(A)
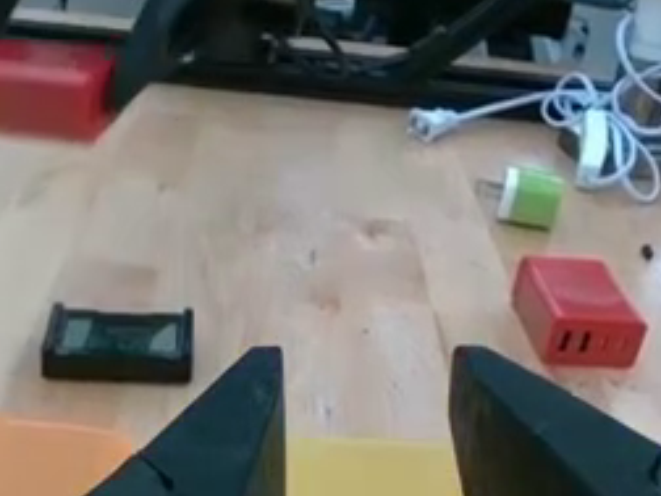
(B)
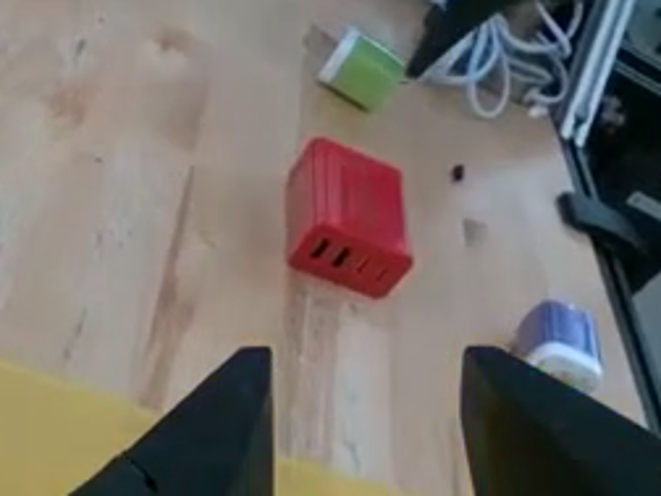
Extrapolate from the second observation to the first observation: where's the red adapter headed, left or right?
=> right
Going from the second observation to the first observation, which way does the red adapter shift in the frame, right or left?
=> right
